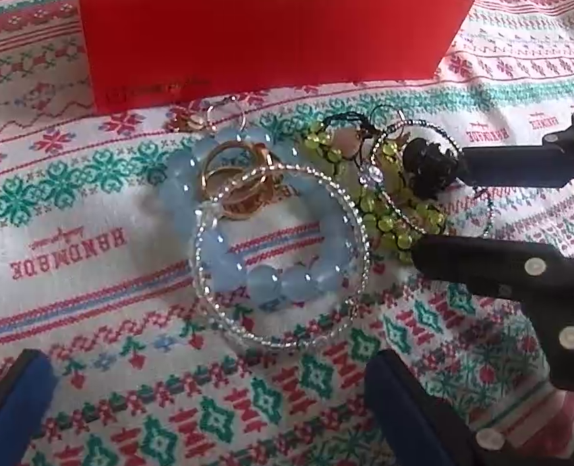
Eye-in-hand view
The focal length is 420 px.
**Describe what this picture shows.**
Beaded bracelets and some gold-coloured and silver-coloured rings lie on a white cloth with red, green and blue patterns, with a red object behind them and dark gripper parts reaching in from the edges.

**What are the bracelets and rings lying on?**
A patterned cloth

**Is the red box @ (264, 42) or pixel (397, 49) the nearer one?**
the red box @ (264, 42)

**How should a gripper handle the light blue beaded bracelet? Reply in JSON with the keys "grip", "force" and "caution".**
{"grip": "pinch a few beads on a free part of the loop", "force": "light", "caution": "lift slowly so the string isn't strained and the jewellery resting on it doesn't get dragged along"}

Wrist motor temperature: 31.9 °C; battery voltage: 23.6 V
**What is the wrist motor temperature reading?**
The wrist motor temperature is 31.9 °C.

